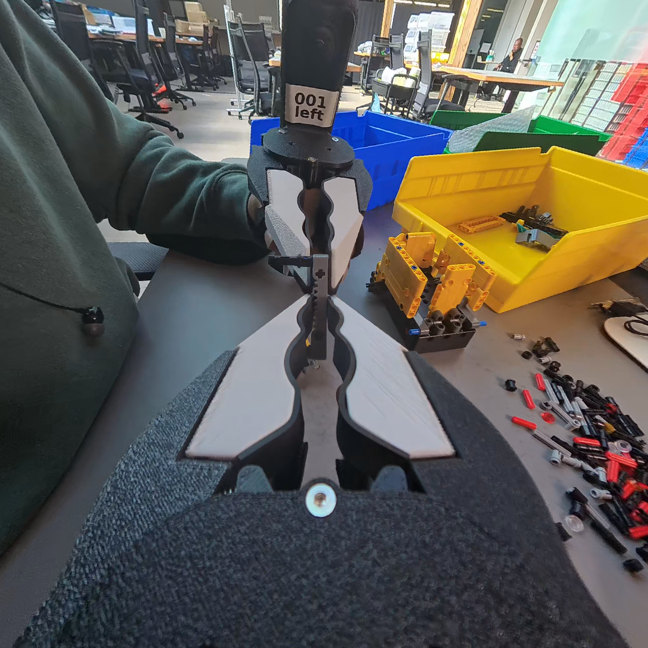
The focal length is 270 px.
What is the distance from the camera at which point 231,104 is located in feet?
14.444

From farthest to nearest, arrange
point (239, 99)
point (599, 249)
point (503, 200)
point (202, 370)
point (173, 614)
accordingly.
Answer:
point (239, 99), point (503, 200), point (599, 249), point (202, 370), point (173, 614)

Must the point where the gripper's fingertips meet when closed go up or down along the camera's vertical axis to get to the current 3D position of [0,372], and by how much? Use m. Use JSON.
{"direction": "down", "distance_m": 0.041}

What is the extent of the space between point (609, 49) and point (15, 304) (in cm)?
606.0

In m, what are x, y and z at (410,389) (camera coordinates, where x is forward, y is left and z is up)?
(0.080, -0.025, -0.019)

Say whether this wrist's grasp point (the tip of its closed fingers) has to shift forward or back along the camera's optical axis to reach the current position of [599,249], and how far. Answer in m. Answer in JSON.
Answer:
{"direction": "forward", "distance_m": 0.112}

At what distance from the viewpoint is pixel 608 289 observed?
13.55 inches

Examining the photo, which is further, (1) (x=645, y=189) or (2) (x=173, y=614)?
(1) (x=645, y=189)

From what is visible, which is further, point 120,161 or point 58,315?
point 120,161

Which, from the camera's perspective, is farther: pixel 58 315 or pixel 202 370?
pixel 202 370

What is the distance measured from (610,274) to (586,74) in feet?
18.890

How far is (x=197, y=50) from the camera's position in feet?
14.758

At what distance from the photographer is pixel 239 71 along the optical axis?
3.193 meters

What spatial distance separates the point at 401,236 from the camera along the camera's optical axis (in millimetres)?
271

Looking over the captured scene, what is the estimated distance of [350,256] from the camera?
0.559 feet

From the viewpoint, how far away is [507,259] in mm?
375

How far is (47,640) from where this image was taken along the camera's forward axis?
0.039 m

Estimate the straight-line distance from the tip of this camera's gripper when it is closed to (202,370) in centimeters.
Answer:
13.9

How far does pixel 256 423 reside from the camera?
70 millimetres

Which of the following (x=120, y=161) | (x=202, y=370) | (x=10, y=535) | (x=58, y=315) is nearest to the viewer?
(x=10, y=535)

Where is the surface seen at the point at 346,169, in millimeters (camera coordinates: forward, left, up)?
(213, -18, 121)

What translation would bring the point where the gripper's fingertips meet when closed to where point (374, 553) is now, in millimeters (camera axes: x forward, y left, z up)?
(-108, -8, -52)

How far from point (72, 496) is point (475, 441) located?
0.225 metres

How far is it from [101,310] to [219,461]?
0.208m

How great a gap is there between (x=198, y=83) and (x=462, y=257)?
6547 millimetres

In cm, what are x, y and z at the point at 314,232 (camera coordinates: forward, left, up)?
(24.2, 0.9, 8.1)

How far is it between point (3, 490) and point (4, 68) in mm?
264
